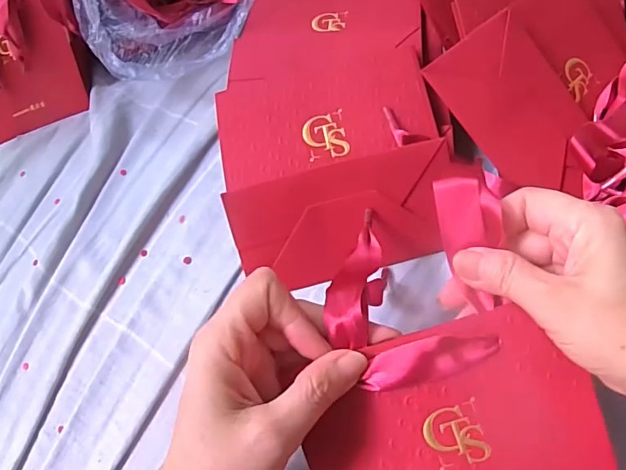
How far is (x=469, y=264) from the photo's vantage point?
0.724 feet

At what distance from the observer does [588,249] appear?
0.185 meters

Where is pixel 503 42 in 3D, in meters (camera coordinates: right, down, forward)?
(0.111, -0.121, 0.281)

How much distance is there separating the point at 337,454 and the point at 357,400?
2.8 cm

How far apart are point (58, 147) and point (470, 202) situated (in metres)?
0.382

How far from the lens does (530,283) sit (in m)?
0.195

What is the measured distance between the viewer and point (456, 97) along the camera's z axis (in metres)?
0.291

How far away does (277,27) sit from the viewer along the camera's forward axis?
0.375 meters

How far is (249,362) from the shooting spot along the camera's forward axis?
213 mm

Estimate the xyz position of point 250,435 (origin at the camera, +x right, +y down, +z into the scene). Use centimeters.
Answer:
(-2.9, 7.6, 18.9)

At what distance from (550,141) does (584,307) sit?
150 mm

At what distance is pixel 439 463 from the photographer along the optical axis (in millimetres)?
211

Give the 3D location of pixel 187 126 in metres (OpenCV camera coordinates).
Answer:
(-0.108, -0.085, 0.406)

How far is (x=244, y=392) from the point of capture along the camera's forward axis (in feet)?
0.674

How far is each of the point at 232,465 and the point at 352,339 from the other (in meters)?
0.079

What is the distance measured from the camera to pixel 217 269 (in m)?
0.337

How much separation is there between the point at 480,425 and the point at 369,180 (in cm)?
15.6
